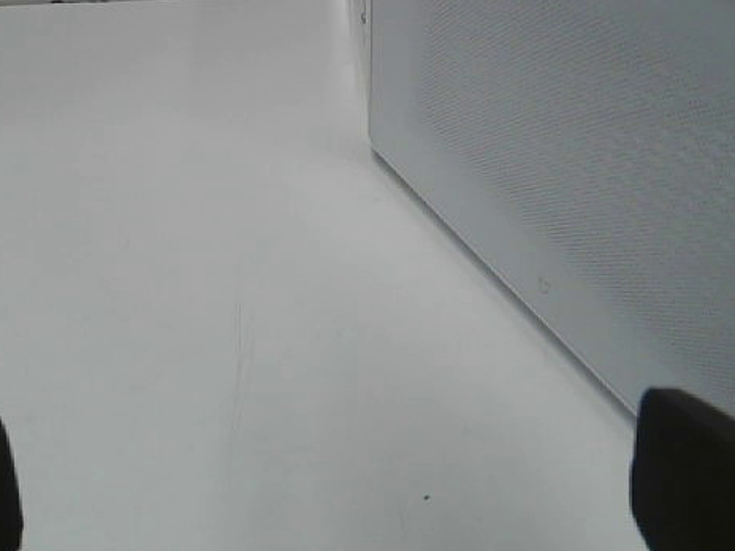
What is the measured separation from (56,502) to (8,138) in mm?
298

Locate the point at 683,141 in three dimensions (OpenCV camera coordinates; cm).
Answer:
(11.8, -5.0, 30.1)

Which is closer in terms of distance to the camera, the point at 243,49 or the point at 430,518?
the point at 430,518

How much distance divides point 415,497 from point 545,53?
0.699 feet

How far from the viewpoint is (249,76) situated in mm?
603

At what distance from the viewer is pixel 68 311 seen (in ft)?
1.49

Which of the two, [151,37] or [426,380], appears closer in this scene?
[426,380]

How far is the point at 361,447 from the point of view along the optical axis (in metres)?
0.40

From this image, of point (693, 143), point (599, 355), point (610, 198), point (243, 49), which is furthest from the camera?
point (243, 49)

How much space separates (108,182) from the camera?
20.68 inches

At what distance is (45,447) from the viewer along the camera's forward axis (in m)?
0.39

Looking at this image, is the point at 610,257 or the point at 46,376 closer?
the point at 610,257

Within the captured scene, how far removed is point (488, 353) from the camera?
432 mm

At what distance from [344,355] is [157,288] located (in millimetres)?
123

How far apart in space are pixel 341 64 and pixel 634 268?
335mm

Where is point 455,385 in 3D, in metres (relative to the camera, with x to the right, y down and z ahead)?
(0.047, 0.058, 0.419)

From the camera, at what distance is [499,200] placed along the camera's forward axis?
1.395 feet

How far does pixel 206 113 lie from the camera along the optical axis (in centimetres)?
57.3

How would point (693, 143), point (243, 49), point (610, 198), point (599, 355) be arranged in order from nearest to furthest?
point (693, 143) → point (610, 198) → point (599, 355) → point (243, 49)

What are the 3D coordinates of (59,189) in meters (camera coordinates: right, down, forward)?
(-0.208, -0.058, 0.521)

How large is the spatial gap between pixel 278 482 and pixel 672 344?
0.636 feet

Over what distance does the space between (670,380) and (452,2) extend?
207 millimetres

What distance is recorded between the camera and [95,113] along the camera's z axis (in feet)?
1.89
